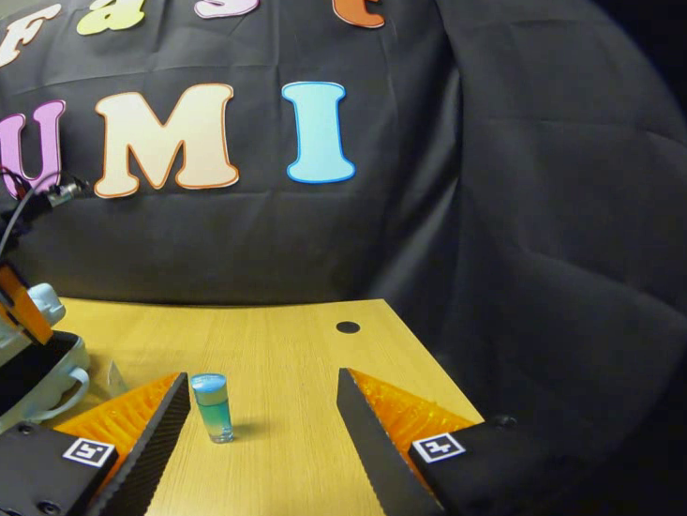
In camera coordinates, the spot at pixel x=216, y=244 has a depth of 0.71 metres.
The direct distance between the spot at pixel x=432, y=250 and the spot at pixel x=94, y=103 works out to 1.10 metres.
Of the spot at pixel x=287, y=435 and the spot at pixel x=172, y=196, the camera is closer to the spot at pixel x=287, y=435.
From the look of it, the spot at pixel x=135, y=347 is 0.50 metres from the camera.
The depth at the spot at pixel x=432, y=250 is 0.92 metres.
The camera sees the spot at pixel x=94, y=103 at a depth of 0.48 metres.
Measured from the camera, the spot at pixel x=226, y=141 is 0.66 metres away.
